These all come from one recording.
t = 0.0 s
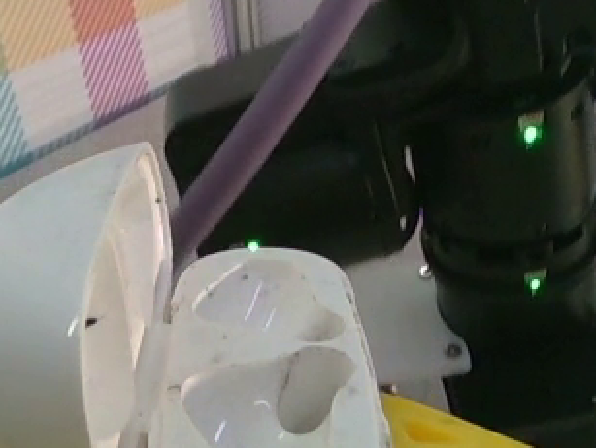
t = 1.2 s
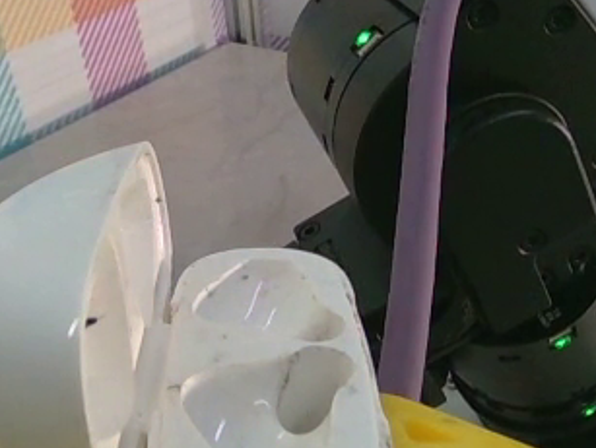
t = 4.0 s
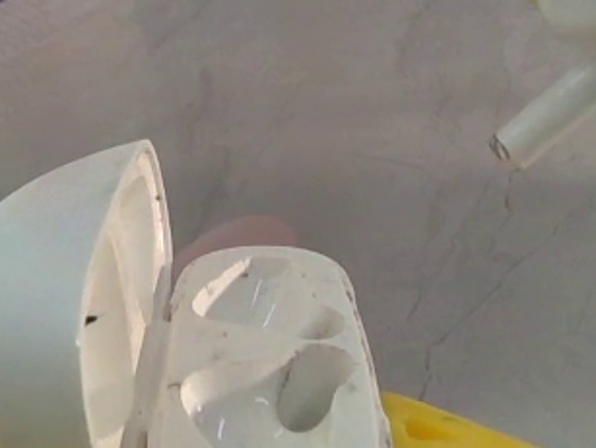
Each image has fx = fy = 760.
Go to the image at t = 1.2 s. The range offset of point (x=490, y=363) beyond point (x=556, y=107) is 53 millimeters.
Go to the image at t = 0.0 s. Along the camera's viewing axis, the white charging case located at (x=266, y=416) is 70 millimeters out.
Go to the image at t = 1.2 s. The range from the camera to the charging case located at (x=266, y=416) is 69 millimeters.
